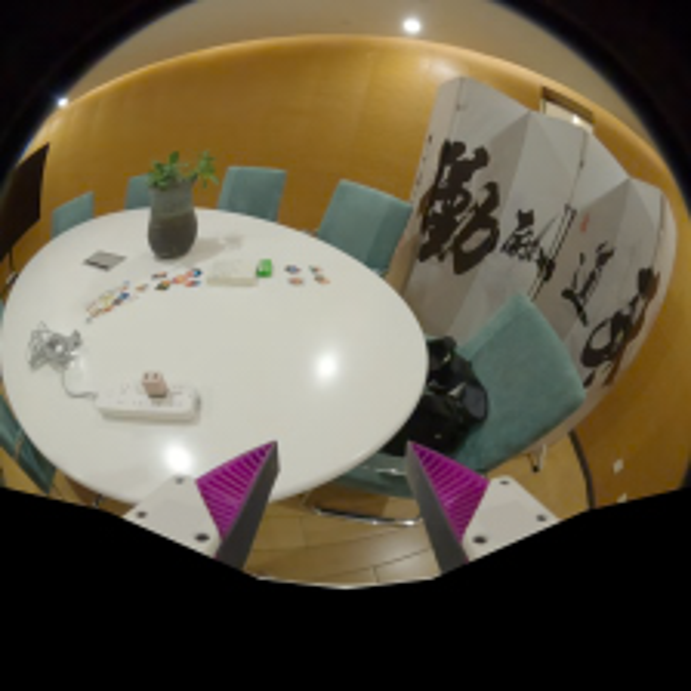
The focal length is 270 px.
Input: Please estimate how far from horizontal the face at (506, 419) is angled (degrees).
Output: approximately 74 degrees
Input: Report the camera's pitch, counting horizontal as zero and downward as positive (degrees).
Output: approximately 41 degrees
